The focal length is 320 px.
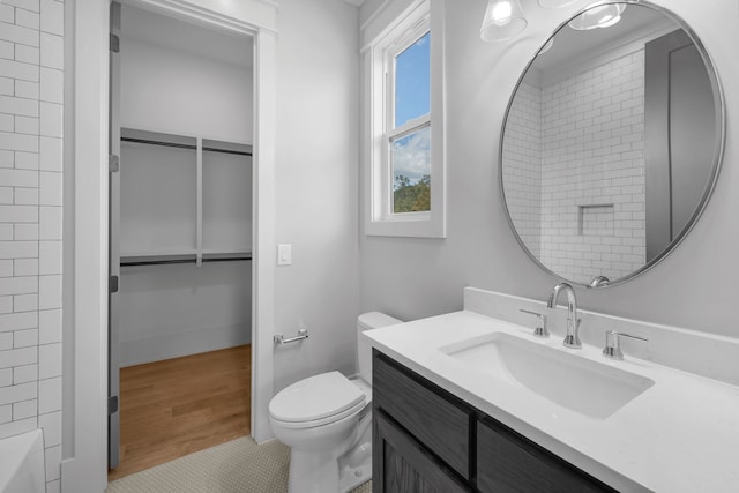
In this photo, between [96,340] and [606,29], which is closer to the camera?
[606,29]

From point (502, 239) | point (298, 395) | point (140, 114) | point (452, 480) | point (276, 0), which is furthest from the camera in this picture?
point (140, 114)

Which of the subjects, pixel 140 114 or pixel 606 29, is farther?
pixel 140 114

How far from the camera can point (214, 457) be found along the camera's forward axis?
1.65 metres

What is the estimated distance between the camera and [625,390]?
0.77 metres

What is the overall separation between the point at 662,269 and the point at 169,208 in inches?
125

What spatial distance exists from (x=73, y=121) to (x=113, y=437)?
4.76ft

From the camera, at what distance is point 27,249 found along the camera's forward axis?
1.26 meters

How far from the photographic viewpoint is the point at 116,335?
1.54m

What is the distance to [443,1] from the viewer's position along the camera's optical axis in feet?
4.79

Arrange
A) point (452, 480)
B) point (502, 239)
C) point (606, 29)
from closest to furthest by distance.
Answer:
1. point (452, 480)
2. point (606, 29)
3. point (502, 239)

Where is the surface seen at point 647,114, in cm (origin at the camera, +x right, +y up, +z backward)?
(73, 34, -85)

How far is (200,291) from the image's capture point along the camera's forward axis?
298 centimetres

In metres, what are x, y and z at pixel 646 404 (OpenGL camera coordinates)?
(0.54, -0.31, -0.63)

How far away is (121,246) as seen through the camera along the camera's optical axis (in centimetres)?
259

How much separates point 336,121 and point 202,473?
6.62 feet

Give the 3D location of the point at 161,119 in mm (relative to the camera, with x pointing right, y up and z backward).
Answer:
(-1739, 1060, -2699)

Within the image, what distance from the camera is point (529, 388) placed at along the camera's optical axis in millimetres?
959

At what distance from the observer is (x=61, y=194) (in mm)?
1319

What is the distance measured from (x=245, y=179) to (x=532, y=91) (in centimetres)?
266

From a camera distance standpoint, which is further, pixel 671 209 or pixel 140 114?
pixel 140 114

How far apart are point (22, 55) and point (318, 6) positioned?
4.68 feet

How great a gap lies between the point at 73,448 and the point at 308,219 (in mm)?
1475
